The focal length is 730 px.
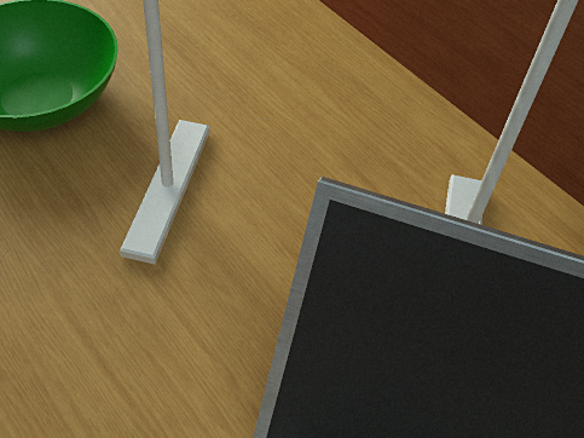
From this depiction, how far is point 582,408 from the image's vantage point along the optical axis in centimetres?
41.9

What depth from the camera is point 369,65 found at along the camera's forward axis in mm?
775

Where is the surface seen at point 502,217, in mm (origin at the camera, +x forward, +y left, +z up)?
(659, -183, 1)

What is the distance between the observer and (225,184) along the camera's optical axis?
66.0cm

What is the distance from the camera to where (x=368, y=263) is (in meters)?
0.421

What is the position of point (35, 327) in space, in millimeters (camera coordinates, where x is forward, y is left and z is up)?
(554, 199, -84)

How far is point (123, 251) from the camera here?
59.3 centimetres

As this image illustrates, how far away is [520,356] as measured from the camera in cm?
41.7

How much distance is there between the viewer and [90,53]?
0.726 meters

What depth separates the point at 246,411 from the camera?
525mm
